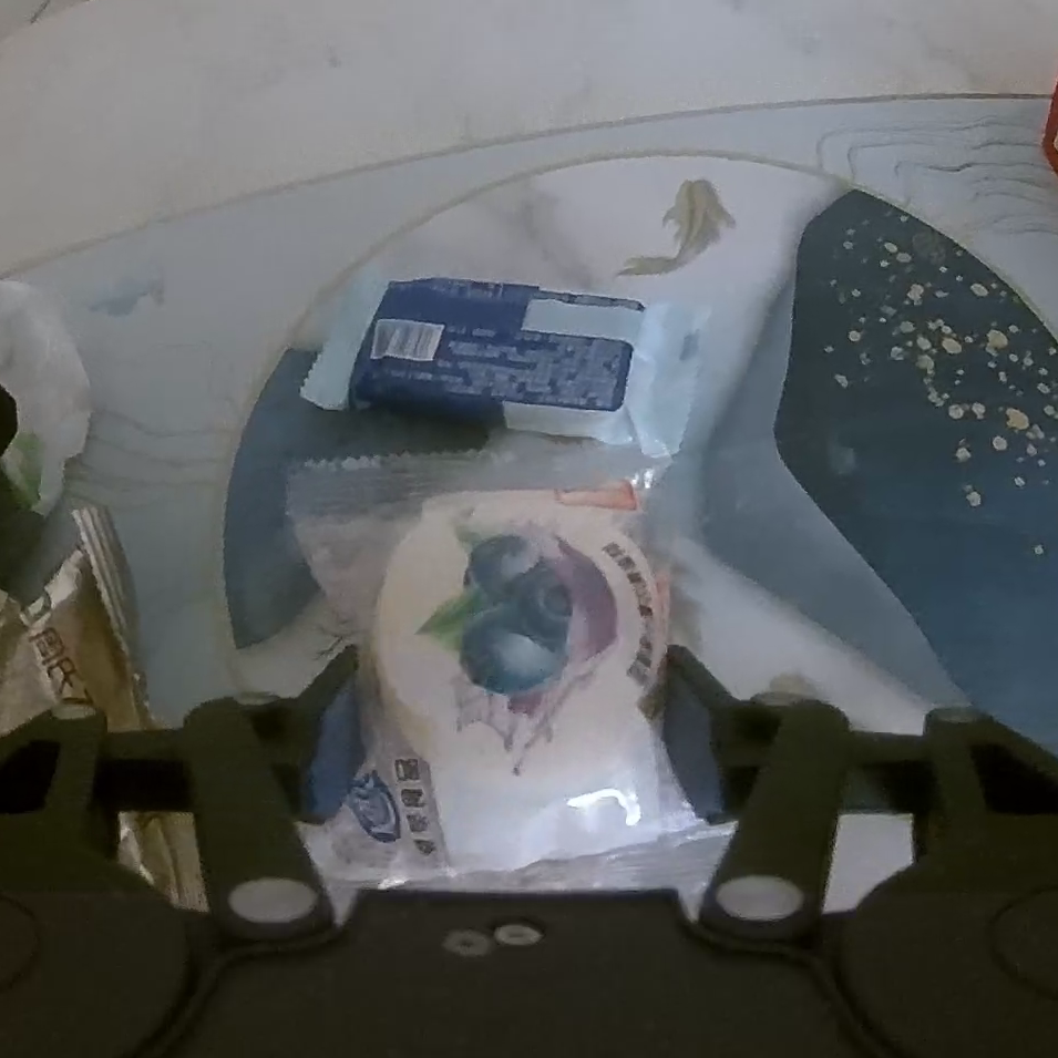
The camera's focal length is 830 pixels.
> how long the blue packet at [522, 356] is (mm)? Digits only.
101
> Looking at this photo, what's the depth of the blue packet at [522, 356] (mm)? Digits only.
209
